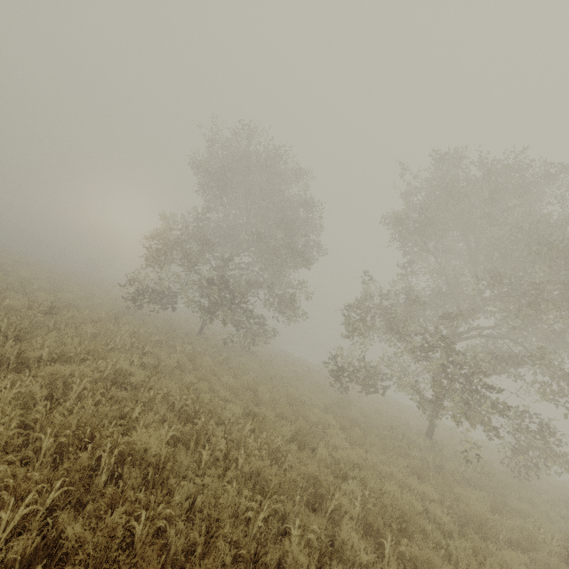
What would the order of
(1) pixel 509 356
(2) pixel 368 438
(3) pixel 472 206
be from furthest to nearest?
(3) pixel 472 206
(1) pixel 509 356
(2) pixel 368 438

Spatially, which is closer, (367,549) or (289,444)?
(367,549)

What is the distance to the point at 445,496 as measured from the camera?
22.8 feet

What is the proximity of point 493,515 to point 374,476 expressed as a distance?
3.77 m

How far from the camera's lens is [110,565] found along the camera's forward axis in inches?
102

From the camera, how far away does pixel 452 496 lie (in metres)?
7.34

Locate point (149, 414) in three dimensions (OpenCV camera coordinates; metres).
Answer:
(-2.50, 2.42, 5.28)

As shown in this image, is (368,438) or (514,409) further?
(514,409)

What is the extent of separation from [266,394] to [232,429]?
4.19 m

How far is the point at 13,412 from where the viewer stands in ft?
12.5

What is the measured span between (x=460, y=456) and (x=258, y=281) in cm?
1444

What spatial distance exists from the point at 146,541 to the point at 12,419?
2.59 m

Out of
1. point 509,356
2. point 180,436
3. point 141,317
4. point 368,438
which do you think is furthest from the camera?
point 141,317

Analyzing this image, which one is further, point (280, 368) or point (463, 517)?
point (280, 368)

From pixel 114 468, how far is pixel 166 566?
1.58 metres

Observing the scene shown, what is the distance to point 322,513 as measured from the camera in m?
4.76

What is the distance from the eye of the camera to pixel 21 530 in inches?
106

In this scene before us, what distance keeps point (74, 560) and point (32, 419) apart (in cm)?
232

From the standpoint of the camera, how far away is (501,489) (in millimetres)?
9273

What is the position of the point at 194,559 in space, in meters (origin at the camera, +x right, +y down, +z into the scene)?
(-0.92, 2.79, 2.89)

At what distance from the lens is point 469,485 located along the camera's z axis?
33.1 ft

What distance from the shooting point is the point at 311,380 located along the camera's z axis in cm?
1859
